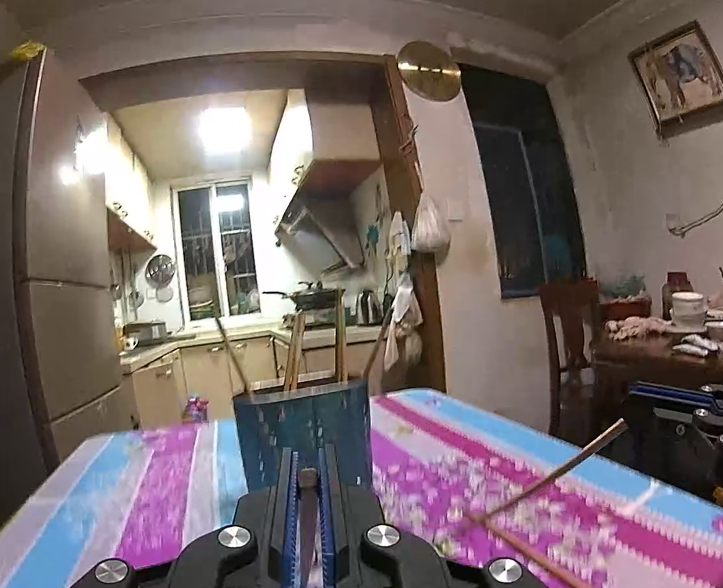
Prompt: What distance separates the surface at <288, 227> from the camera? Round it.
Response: The z-distance from the camera to the surface at <288, 227> is 122 inches.

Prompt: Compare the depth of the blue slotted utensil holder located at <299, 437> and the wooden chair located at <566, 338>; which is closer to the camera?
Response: Of the blue slotted utensil holder located at <299, 437> and the wooden chair located at <566, 338>, the camera is closer to the blue slotted utensil holder.

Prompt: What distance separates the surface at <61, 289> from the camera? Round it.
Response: From the look of it, the surface at <61, 289> is 34 inches from the camera.

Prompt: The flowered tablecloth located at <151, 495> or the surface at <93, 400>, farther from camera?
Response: Between the surface at <93, 400> and the flowered tablecloth located at <151, 495>, the one that lies farther from the camera is the surface at <93, 400>.

